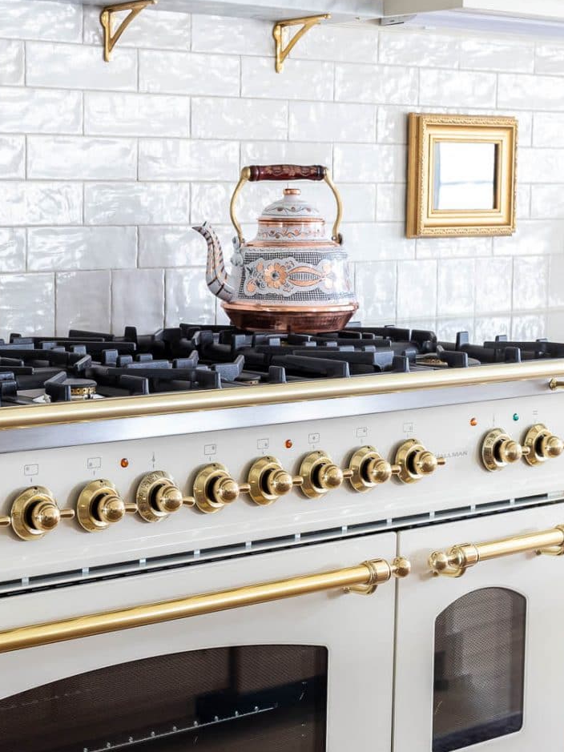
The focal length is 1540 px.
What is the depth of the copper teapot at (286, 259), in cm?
235.2
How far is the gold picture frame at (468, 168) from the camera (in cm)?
300.0
